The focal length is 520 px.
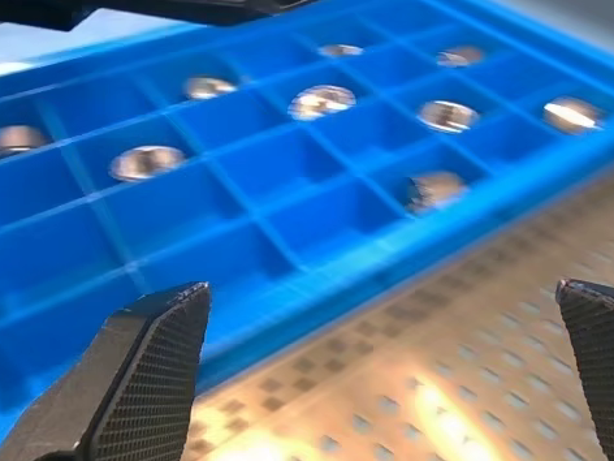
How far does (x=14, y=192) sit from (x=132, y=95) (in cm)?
9.4

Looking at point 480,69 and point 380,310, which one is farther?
point 480,69

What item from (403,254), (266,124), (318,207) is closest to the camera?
(403,254)

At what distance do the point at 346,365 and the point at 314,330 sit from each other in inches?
1.22

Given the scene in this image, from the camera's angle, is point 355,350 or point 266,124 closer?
point 355,350

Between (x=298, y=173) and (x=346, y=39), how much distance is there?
14.7cm

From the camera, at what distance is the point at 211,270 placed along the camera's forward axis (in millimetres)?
238

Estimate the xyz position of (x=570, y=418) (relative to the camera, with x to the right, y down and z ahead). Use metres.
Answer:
(0.112, 0.080, 0.215)

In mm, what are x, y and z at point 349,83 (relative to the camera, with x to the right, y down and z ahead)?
(27, -93, 329)

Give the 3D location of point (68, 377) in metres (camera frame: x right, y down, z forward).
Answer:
(-0.031, 0.019, 0.067)

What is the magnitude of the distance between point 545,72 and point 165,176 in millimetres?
254

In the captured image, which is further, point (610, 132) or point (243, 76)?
point (243, 76)

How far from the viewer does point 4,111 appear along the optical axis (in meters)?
0.282

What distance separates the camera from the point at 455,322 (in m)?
0.243

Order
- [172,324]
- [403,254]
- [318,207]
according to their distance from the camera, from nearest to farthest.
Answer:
[172,324] → [403,254] → [318,207]

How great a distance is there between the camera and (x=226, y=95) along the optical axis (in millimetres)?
301

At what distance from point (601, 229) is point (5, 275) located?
307 millimetres

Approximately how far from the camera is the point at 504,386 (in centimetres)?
22.5

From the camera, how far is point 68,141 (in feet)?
0.868

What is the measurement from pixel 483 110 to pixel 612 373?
0.263 metres

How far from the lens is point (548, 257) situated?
0.273 m

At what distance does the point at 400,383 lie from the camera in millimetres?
221

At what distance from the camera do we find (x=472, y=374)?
22.7cm
